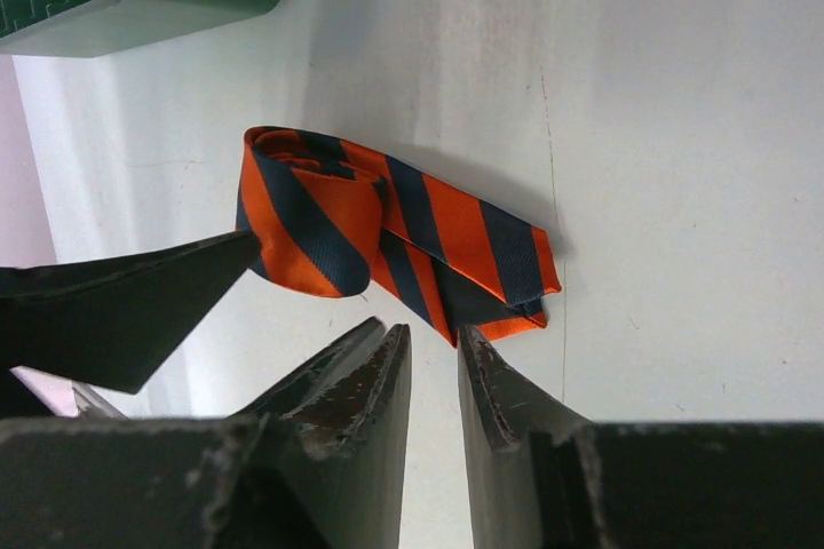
Compute the distance along the gripper's forward axis from the finger tips to the green divided box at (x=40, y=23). Give it in mm. Roughly is fine. Format: JSON
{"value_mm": 190}
how much to nudge the hand left or right for the green divided box
Give it in mm. Roughly is fine. Format: JSON Use signs: + is right.
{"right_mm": -211}
